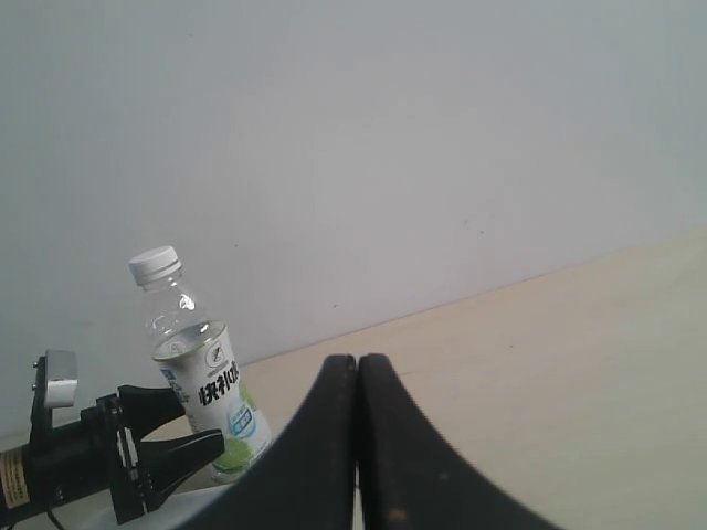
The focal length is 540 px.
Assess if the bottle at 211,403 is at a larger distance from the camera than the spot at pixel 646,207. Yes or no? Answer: No.
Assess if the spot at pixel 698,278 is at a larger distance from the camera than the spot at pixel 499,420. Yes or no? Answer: Yes.
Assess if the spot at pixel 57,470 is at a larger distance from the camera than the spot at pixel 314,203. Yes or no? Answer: No.
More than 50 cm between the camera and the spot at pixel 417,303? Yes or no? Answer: Yes.
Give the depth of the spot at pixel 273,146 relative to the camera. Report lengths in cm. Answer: It's roughly 63.3 cm from the lens.
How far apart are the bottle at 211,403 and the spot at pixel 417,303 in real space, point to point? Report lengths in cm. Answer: Around 31.8 cm, point to point.
